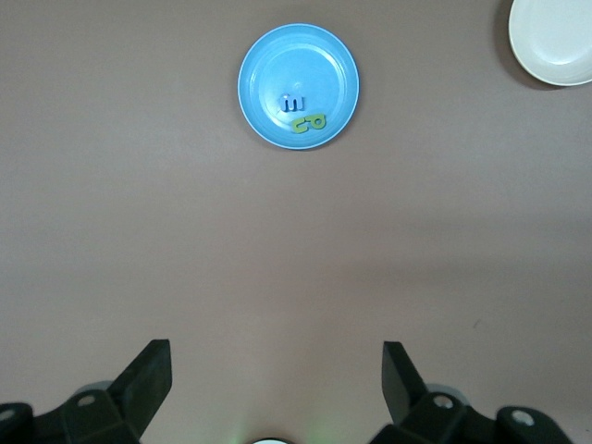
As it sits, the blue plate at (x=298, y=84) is 2 cm tall.
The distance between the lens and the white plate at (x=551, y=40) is 58 cm.
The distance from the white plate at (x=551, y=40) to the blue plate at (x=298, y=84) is 42 cm.
